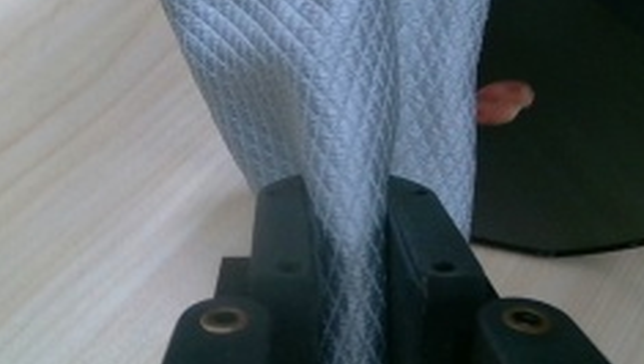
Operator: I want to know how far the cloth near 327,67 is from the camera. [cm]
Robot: 9.7 cm or so.
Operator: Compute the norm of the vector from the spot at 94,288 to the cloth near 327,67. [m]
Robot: That's roughly 0.151 m.
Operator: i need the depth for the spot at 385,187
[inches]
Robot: Maybe 3.9 in.
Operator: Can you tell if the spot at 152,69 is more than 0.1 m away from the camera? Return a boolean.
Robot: true
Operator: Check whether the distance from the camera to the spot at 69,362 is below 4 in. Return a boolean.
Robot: false
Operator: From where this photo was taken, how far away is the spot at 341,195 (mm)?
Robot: I'd estimate 95 mm.
